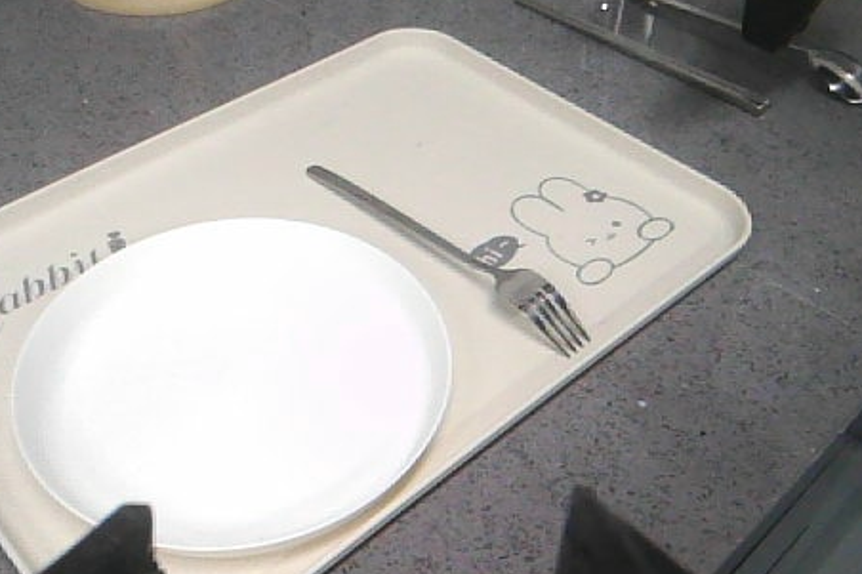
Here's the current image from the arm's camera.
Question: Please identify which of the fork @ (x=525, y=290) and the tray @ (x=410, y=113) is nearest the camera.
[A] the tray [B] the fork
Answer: [B] the fork

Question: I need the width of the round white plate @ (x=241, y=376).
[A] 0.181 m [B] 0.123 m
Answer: [A] 0.181 m

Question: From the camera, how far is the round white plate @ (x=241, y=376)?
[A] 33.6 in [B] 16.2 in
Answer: [B] 16.2 in

